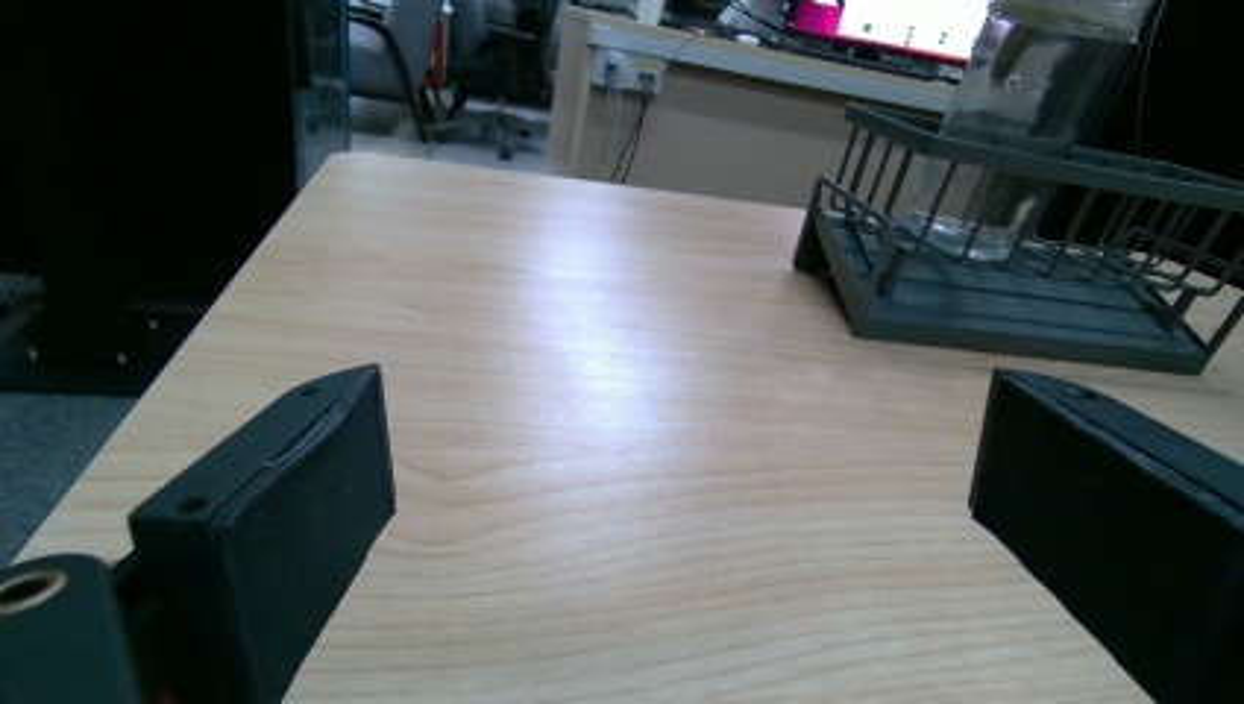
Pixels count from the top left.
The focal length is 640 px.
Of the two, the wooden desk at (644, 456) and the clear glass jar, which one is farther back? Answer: The clear glass jar.
